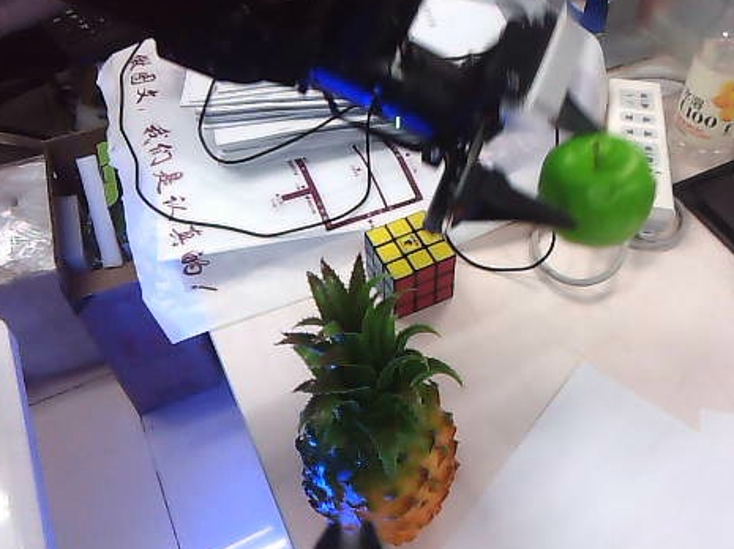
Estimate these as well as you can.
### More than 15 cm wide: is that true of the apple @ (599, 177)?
No

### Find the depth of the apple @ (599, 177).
The z-distance from the camera to the apple @ (599, 177) is 47.7 cm.

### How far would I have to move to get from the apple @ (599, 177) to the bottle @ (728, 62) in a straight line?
The vector from the apple @ (599, 177) to the bottle @ (728, 62) has a length of 26.7 cm.

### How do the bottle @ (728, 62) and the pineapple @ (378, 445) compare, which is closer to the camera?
Of the bottle @ (728, 62) and the pineapple @ (378, 445), the lower depth value goes to the pineapple.

